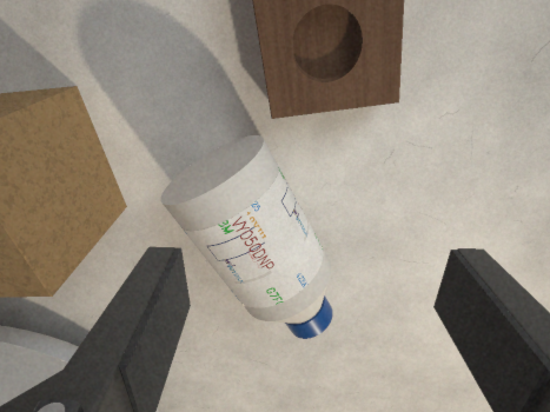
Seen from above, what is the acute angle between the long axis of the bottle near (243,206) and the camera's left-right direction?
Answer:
63 deg
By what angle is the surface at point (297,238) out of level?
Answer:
61 deg
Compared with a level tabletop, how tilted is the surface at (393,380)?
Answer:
0 deg
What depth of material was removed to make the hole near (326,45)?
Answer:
7 millimetres
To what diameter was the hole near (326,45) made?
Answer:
28 millimetres
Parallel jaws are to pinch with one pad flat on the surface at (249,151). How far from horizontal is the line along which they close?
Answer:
0 deg
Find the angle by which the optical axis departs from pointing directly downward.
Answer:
33 deg
